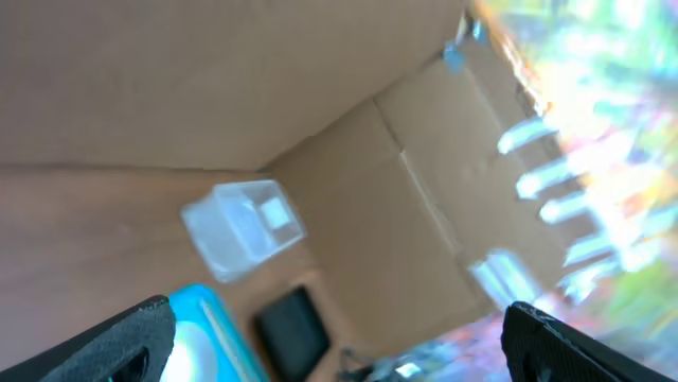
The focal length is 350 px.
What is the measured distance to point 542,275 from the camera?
41.26 inches

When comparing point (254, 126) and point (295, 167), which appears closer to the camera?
point (254, 126)

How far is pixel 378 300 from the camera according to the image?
3.876 feet

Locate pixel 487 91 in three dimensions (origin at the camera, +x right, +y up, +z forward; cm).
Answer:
(45.8, 31.1, 106.3)

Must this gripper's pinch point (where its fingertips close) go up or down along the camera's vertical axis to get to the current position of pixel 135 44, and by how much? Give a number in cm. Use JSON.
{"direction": "up", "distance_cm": 20.1}

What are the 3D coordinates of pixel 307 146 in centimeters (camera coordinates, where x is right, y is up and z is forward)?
(-11.4, 15.8, 121.2)

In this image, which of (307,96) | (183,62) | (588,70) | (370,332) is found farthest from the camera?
(370,332)

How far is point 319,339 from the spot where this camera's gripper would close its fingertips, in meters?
0.876

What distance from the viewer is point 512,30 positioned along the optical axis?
3.407 ft

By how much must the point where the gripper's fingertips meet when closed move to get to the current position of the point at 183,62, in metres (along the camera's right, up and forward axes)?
(-0.209, 0.208, 0.363)

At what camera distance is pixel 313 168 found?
121.5cm

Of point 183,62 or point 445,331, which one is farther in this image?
point 445,331

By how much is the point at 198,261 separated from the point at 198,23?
1.555 feet

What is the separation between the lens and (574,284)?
103.0 centimetres

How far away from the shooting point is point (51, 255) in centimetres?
46.7

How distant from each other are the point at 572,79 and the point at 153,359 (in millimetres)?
1235

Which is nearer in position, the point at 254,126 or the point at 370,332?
the point at 254,126

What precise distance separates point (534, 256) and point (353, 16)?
0.895 metres

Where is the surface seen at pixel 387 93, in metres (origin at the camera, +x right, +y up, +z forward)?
(0.154, 0.323, 1.133)

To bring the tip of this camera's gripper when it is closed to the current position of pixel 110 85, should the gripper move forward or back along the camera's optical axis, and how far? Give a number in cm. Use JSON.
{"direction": "forward", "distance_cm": 33.5}

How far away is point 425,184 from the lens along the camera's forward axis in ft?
3.681

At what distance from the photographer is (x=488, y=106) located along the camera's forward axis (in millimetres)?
1064

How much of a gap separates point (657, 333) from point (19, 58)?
4.937 feet

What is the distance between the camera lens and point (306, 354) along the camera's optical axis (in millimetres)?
815

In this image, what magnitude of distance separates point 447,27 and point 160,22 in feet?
2.275

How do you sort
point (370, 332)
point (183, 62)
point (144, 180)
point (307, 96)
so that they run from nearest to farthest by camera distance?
point (183, 62), point (144, 180), point (307, 96), point (370, 332)

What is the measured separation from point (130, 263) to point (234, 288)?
0.802ft
